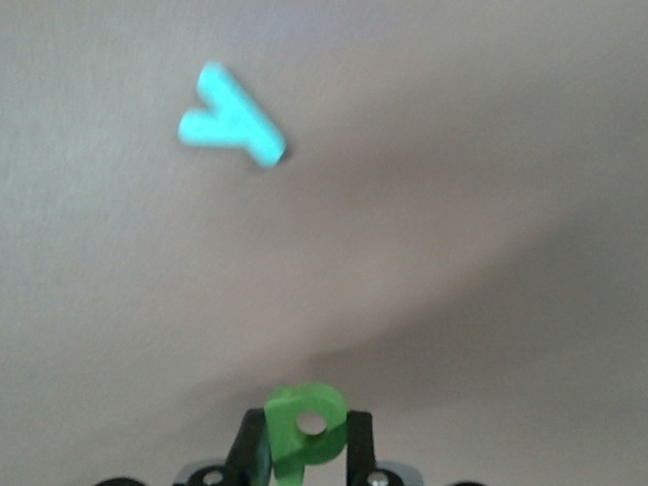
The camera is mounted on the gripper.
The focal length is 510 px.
Q: What's the depth of the spot at pixel <276, 256> in this frame? Use inches.
A: 7.0 in
Q: What depth would a depth sensor at the camera report for the spot at pixel <3, 17>? Use inches.
A: 6.4 in
Q: Which one is farther, camera-wise: the spot at pixel <613, 453> or the spot at pixel <593, 9>?
A: The spot at pixel <613, 453>
Q: distance camera the spot at pixel <196, 97>
Use inches.
A: 6.6 in
Q: distance camera the spot at pixel <128, 197>
Use inches.
A: 6.9 in
